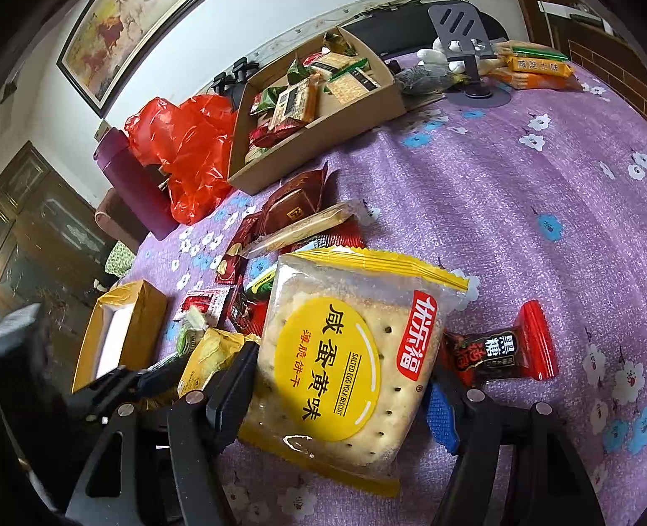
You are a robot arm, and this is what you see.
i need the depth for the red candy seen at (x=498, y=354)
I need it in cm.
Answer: About 8.1 cm
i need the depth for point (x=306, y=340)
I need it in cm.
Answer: About 9.1 cm
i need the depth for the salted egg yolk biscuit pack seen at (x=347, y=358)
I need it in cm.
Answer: About 8.5 cm
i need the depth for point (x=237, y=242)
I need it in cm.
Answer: About 23.3 cm
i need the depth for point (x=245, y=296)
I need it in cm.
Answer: About 17.6 cm
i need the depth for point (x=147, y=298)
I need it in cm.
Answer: About 24.2 cm
